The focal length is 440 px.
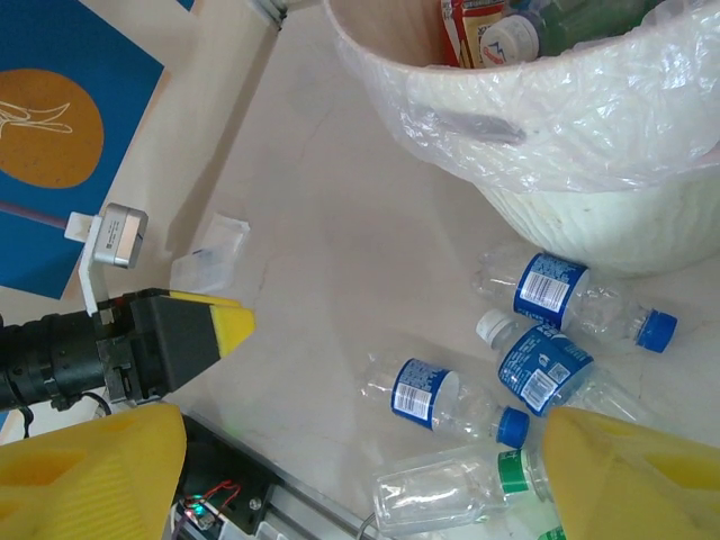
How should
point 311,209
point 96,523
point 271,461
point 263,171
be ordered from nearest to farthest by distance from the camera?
point 96,523 → point 271,461 → point 311,209 → point 263,171

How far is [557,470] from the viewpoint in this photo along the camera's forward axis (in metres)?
0.089

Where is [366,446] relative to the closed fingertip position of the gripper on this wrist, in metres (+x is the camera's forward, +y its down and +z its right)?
(0.364, 0.149, 0.007)

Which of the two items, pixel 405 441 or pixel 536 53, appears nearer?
pixel 536 53

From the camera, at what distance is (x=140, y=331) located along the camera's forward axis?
265 millimetres

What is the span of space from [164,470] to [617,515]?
0.266ft

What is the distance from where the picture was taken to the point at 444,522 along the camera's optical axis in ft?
1.133

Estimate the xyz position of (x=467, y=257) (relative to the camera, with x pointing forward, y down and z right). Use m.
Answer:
(0.465, -0.014, 0.115)

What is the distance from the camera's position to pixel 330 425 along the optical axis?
1.607ft

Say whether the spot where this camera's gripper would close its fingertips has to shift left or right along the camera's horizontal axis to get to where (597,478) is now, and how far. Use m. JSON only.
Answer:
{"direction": "right", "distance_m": 0.040}

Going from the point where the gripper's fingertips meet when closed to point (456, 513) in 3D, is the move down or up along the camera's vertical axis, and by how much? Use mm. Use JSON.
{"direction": "down", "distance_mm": 155}

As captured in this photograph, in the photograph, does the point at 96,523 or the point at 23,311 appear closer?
the point at 96,523

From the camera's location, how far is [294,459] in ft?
1.645

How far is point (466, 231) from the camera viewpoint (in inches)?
18.72

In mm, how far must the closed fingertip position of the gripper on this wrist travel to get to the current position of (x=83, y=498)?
51

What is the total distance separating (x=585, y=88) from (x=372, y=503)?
0.414 metres

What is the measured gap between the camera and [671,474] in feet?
0.234

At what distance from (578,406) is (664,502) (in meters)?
0.317

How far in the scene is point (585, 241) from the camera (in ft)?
1.000

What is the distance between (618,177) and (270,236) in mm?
516

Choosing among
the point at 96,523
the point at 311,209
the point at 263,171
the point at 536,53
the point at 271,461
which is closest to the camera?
the point at 96,523

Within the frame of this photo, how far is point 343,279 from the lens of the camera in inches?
21.46

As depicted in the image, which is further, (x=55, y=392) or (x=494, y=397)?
(x=494, y=397)

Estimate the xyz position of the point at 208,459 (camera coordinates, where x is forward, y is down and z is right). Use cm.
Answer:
(51.4, 22.2, -17.5)

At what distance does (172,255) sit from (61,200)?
0.659 ft

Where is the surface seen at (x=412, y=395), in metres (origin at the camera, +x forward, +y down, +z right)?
(0.388, 0.110, 0.048)

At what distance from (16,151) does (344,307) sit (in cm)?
49.8
